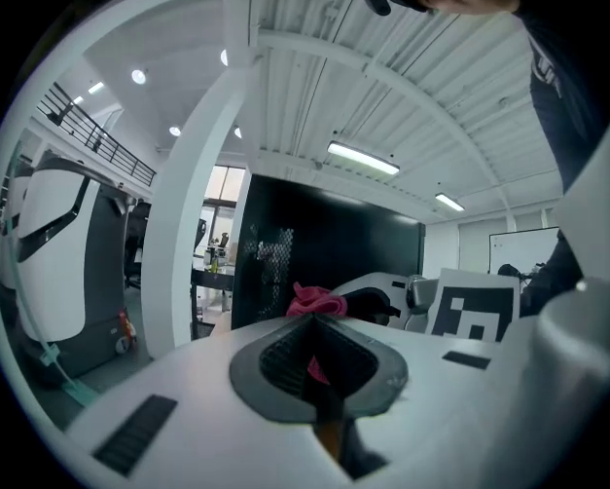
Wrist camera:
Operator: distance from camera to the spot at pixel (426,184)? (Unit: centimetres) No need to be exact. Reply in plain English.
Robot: Around 253 cm.
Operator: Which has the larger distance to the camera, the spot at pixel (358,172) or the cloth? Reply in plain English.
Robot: I think the spot at pixel (358,172).
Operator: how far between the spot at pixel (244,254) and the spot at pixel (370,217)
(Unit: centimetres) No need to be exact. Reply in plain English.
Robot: That's roughly 22 cm.
